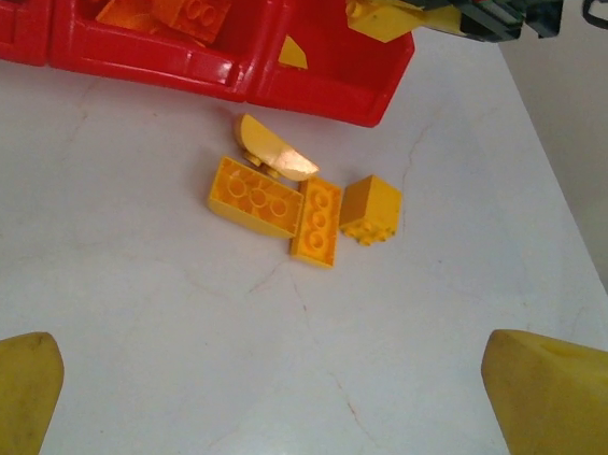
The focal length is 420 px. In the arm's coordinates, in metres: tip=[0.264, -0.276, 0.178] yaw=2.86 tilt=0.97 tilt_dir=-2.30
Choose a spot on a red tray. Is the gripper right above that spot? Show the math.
Red tray: pixel (6, 27)
Spot straight below the gripper: (109, 362)
Offset right in the picture ≈ -0.078 m
Offset up in the picture ≈ 0.152 m
Picture right, in the arm's axes = (cos(yaw), sin(yaw)) = (cos(2.86), sin(2.86)) = (-0.961, 0.278)
Picture up, in the arm's axes = (-sin(yaw), cos(yaw)) = (-0.278, -0.961)
Move = offset right * picture right + offset up * picture up = -0.078 * (-0.961, 0.278) + 0.152 * (-0.278, -0.961) = (0.033, -0.168) m
Goal = tip + move = (0.264, -0.276) + (0.033, -0.168) = (0.297, -0.444) m
Distance to move = sqrt(0.033^2 + (-0.168)^2) = 0.171 m
Lined up (within 0.02 m)? 0.171 >= 0.02, so no
